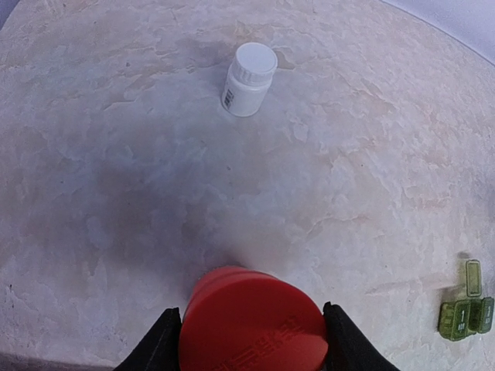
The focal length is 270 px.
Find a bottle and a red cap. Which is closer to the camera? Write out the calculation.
Bottle: pixel (251, 69), depth ~ 16.7 cm
Red cap: pixel (250, 321), depth ~ 7.8 cm
Compare the depths: 7.8 < 16.7
Answer: red cap
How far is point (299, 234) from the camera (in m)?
0.204
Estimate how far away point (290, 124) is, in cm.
22.8
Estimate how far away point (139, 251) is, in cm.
17.7
